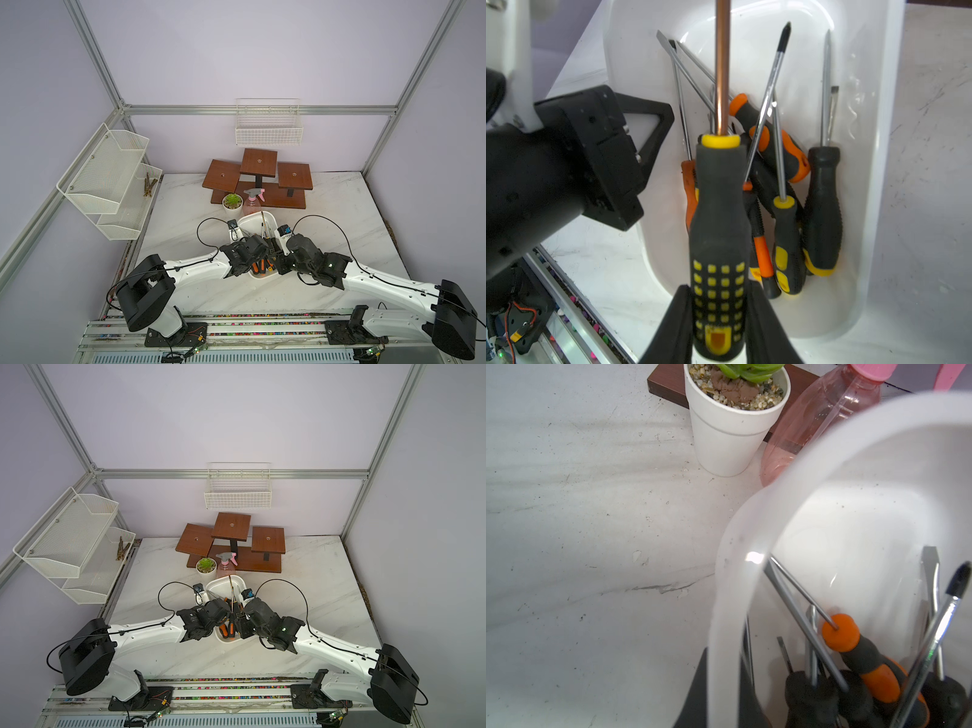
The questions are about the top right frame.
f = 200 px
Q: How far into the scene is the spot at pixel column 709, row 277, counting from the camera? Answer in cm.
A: Approximately 7.0 cm.
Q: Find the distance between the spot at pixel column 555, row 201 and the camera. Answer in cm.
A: About 10.2 cm from the camera.
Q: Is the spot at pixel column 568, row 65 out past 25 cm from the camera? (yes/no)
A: yes
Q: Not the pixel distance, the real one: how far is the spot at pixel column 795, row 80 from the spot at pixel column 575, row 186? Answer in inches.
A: Roughly 6.6 in.
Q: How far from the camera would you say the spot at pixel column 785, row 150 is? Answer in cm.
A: Depth: 15.5 cm.
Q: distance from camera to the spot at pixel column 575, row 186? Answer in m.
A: Maybe 0.110 m.
